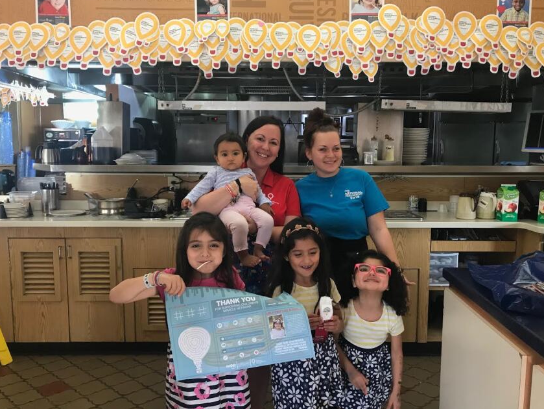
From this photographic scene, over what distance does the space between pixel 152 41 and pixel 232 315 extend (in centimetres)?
223

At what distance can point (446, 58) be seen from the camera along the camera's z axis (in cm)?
308

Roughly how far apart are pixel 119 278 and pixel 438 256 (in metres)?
2.28

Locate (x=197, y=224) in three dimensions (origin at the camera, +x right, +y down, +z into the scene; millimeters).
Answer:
(-274, 73, 1654)

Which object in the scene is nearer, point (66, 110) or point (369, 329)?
point (369, 329)

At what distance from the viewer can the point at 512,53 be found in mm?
3070

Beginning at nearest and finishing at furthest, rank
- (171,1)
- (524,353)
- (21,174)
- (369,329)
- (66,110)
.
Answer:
1. (524,353)
2. (369,329)
3. (171,1)
4. (21,174)
5. (66,110)

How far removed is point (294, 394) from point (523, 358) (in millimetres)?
874

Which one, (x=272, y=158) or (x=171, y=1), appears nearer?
(x=272, y=158)

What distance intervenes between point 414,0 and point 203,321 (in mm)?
2633

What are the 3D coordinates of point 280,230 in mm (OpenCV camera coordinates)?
(37, 114, 1949)

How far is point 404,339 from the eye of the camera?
3214 mm

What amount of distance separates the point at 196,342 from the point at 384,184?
2736mm

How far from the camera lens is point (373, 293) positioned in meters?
1.84

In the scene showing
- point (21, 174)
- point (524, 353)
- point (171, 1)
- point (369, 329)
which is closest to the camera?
point (524, 353)

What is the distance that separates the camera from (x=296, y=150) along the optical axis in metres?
5.92

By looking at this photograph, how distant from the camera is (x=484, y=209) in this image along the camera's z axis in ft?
11.0

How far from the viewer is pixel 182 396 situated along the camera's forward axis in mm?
1643

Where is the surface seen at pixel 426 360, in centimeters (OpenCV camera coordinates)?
(110, 111, 317)

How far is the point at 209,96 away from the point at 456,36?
11.5 ft

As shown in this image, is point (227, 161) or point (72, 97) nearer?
point (227, 161)

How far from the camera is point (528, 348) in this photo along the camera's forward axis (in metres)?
1.20

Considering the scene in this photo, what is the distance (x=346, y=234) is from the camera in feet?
6.53
